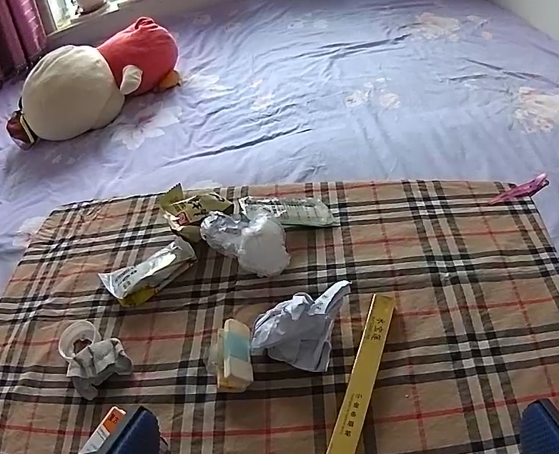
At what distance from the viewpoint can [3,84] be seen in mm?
1457

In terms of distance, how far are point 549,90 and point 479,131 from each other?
1.151 ft

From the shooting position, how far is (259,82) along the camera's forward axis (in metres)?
1.191

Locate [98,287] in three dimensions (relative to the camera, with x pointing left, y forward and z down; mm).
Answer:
(178, 402, 53)

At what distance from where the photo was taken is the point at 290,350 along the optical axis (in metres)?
0.293

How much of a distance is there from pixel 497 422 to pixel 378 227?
0.213m

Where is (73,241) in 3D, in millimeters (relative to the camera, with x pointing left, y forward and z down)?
(237, 465, 10)

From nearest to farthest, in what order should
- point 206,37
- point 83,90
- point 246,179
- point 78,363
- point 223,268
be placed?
point 78,363, point 223,268, point 246,179, point 83,90, point 206,37

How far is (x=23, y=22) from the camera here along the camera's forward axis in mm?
1379

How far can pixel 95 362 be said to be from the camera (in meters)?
0.307

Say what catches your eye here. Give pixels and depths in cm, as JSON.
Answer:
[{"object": "plaid cloth", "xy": [452, 277], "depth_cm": 34.5}]

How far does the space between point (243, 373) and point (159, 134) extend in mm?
902

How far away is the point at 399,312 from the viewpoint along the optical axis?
330mm

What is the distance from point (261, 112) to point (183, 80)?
1.190 feet

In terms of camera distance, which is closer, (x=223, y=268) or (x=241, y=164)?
(x=223, y=268)

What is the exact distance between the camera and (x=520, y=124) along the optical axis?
926mm

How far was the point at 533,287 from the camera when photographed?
0.323 meters

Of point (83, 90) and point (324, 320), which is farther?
point (83, 90)
